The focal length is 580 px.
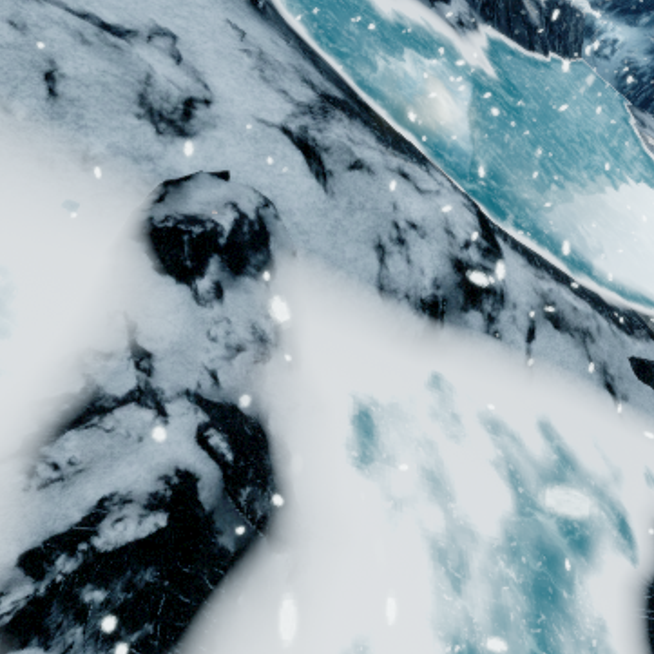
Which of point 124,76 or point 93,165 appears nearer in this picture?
point 93,165

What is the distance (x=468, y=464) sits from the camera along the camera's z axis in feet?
16.3

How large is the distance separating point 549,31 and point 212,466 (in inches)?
780

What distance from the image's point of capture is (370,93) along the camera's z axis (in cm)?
764

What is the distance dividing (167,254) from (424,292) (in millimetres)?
2481

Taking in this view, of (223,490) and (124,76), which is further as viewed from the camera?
(124,76)

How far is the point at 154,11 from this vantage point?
4.71 meters

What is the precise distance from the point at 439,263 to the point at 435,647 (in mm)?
3063

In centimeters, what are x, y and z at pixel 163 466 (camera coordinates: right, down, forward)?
(-78, 65, 305)

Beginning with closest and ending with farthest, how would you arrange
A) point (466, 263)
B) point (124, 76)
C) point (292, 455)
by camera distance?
point (292, 455)
point (124, 76)
point (466, 263)

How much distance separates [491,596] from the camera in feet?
14.9

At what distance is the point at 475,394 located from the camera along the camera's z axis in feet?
17.9

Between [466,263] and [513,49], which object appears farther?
[513,49]

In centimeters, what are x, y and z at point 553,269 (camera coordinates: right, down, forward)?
(301, -79, 743)

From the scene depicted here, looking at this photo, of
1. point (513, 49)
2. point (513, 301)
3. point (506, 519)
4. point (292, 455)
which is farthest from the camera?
point (513, 49)

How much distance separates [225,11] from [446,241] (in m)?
3.18

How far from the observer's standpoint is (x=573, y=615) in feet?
16.3

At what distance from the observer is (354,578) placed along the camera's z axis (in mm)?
3844

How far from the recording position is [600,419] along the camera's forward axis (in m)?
6.53

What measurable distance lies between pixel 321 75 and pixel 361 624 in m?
5.10

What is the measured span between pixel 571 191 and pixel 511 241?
220 inches

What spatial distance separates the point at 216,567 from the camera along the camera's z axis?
309 centimetres

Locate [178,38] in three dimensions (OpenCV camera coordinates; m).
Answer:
(-1.26, -2.47, 4.73)
